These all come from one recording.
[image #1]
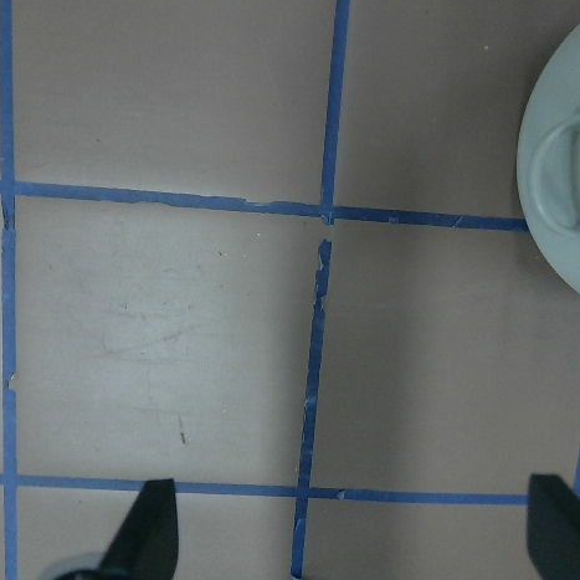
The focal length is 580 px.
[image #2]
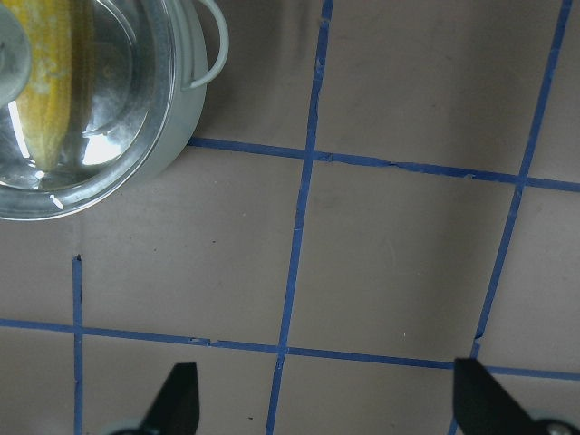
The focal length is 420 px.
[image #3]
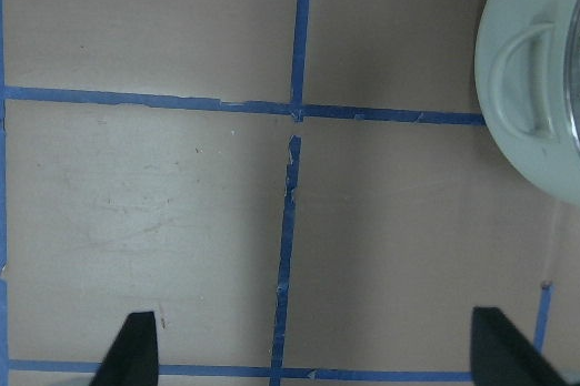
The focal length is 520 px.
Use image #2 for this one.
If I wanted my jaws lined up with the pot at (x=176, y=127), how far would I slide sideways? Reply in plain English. It's 10.8 centimeters to the left.
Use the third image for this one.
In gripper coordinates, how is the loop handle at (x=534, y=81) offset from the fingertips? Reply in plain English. Looks like 14.7 centimeters to the right, 7.4 centimeters up and 16.4 centimeters forward.
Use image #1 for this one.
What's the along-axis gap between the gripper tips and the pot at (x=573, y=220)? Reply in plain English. Roughly 19.5 centimeters ahead of the tips.
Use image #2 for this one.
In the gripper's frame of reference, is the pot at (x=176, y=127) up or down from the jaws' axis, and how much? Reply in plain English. Estimate: 11.1 centimeters up.
